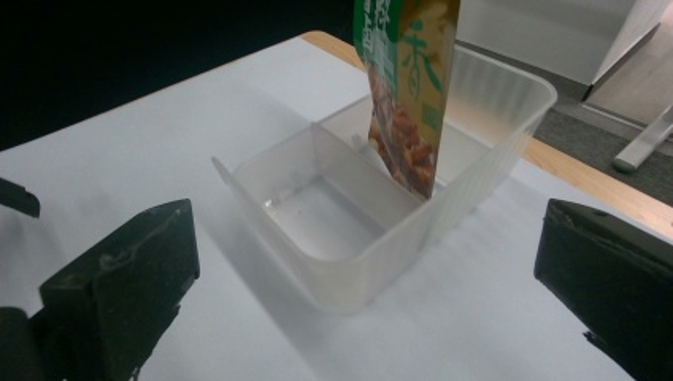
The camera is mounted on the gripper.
### Camera-wise, the spot at (588, 27) or the spot at (402, 237), which is closer?
The spot at (402, 237)

### Can you tell how far the spot at (584, 145) is from the camera?
1274 mm

### Nearer to camera: the spot at (394, 70), or the spot at (49, 111)?
The spot at (394, 70)

### hey which is further back, the spot at (353, 259) or the spot at (54, 151)
The spot at (54, 151)

### How far is the spot at (584, 145) from the spot at (588, 27)?
447 mm

### how far is the spot at (394, 70) from the spot at (353, 259) in real life
122 mm

